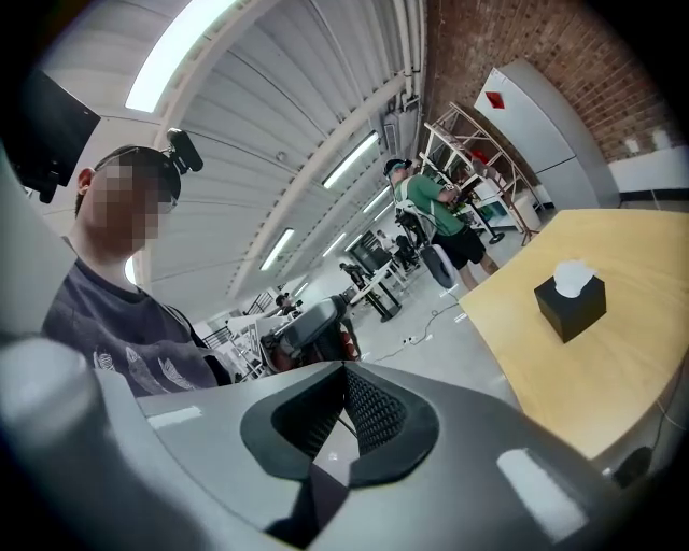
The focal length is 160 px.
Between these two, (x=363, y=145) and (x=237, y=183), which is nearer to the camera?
(x=237, y=183)

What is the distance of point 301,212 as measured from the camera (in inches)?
124.60

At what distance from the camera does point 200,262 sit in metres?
2.034

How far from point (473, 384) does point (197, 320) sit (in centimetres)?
466.7

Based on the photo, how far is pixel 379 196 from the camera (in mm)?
4377

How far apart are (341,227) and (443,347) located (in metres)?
4.066

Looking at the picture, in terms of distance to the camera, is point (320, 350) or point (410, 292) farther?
point (410, 292)

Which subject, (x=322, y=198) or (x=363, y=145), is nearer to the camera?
(x=363, y=145)

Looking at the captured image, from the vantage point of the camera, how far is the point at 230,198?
166.6 centimetres

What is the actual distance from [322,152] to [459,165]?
230.0cm

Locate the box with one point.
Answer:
(572, 306)

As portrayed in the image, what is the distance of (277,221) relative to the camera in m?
2.540

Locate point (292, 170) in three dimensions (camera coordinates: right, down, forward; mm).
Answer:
(-769, -1586, 2042)

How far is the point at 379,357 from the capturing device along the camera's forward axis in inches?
82.33

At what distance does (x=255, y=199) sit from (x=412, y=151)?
12.548 ft

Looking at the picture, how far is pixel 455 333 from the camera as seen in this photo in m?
1.433

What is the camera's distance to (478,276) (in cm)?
180.9

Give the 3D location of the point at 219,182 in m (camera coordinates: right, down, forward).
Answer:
(-1.385, -1.074, 1.368)
